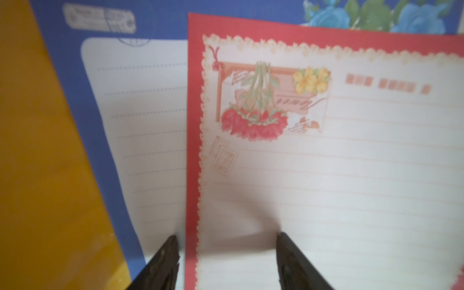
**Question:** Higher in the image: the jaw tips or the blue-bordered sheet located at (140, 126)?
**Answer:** In the image, the blue-bordered sheet located at (140, 126) appears higher than the jaw tips.

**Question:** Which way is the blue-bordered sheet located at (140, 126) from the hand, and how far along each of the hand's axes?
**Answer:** Roughly 41 mm left, 62 mm up and 11 mm forward.

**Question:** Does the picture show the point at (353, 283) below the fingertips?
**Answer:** Yes.

